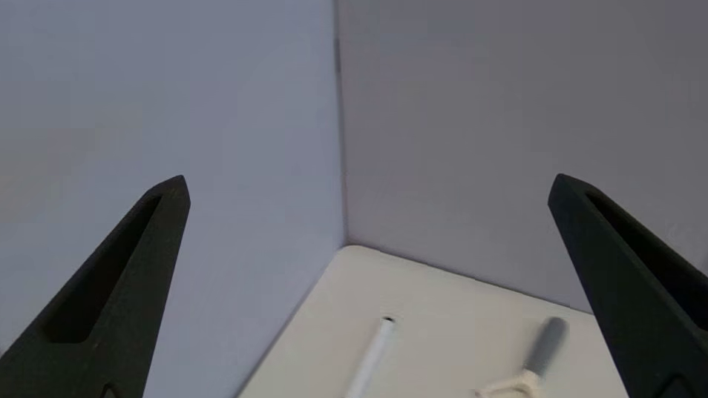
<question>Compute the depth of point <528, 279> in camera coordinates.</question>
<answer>0.598m</answer>
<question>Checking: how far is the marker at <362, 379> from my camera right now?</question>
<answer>0.520m</answer>
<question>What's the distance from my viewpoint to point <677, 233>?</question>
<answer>0.489m</answer>
